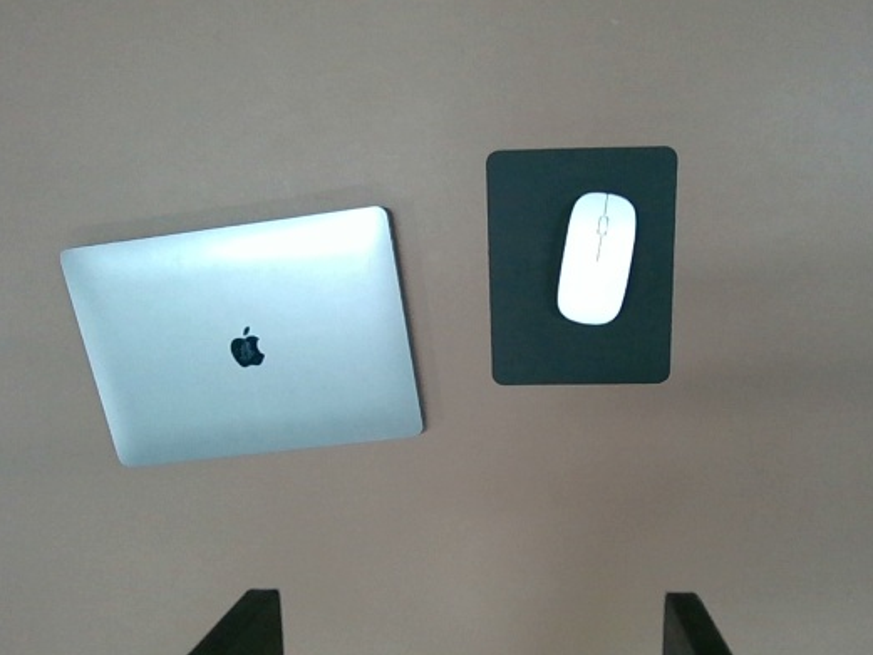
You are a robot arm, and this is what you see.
What is the maximum extent of the mouse? [cm] No need to be exact. Just the number. 11
In this image, is the mouse narrower than 4.4 cm? Return a boolean. False
